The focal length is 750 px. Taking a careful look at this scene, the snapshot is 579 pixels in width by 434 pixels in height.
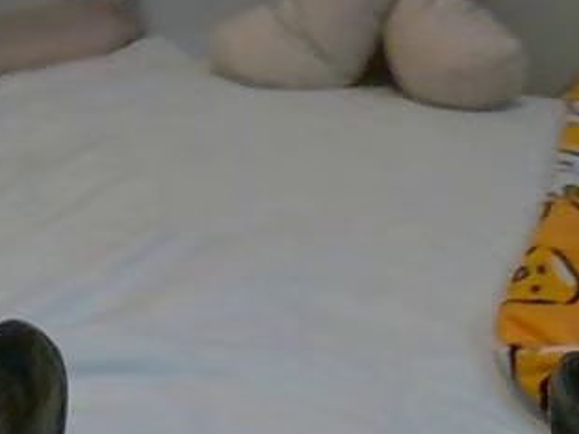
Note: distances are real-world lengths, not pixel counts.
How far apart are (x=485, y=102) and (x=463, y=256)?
19.80 inches

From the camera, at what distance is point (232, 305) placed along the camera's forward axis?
513 mm

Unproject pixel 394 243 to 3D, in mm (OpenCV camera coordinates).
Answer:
(86, 24, 627)

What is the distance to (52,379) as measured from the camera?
9.8 cm

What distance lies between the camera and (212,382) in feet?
1.38

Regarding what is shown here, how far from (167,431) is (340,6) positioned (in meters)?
0.85

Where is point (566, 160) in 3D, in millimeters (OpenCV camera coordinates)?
(307, -60, 861)

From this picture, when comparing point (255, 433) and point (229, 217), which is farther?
point (229, 217)

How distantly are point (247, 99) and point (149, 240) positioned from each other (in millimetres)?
467

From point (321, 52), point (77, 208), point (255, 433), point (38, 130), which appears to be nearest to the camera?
point (255, 433)

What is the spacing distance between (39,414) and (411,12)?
105.6cm

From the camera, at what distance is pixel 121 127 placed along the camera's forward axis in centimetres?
88.2

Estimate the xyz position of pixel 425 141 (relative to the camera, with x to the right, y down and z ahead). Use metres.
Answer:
(0.158, -0.085, 0.899)

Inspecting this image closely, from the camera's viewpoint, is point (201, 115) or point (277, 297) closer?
point (277, 297)

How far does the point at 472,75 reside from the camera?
1037mm

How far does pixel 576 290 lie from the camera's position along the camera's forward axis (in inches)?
21.54

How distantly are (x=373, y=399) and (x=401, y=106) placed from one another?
0.69 m

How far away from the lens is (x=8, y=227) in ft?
1.98

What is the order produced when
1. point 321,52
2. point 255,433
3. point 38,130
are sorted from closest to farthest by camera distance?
1. point 255,433
2. point 38,130
3. point 321,52

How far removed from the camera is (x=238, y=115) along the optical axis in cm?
94.7

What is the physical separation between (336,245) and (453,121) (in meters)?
0.44

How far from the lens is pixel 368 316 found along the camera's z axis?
1.672 ft

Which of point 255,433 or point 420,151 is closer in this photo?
point 255,433
